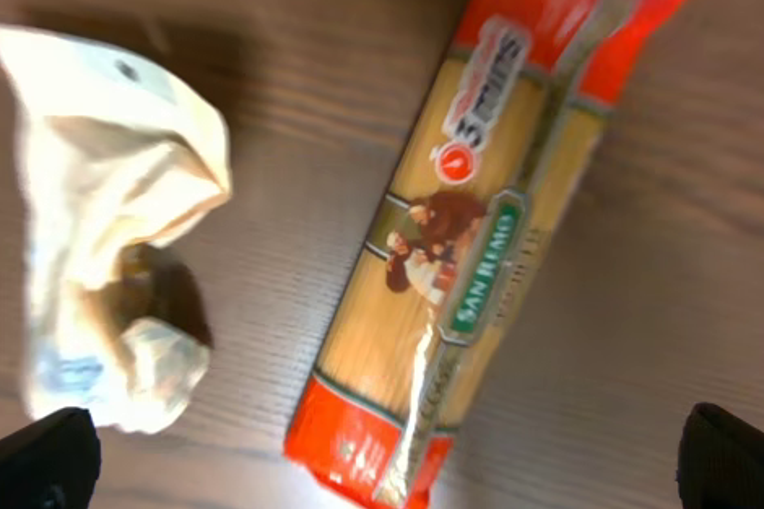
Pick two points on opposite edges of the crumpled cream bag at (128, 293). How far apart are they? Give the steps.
True span: about 20.3 cm
Edge pixels: (100, 43), (145, 432)
Apparent span = sqrt((145 - 100)^2 + (432 - 43)^2) = 392 px
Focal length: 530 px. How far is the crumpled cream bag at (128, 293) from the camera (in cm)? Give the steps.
Distance = focal length * true span / apparent span = 530 * 20.3 / 392 = 27.4 cm
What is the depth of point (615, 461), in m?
0.307
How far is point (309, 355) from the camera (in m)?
0.311
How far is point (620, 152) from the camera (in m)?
0.279
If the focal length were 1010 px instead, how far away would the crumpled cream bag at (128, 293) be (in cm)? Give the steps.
Distance = focal length * true span / apparent span = 1010 * 20.3 / 392 = 52.3 cm
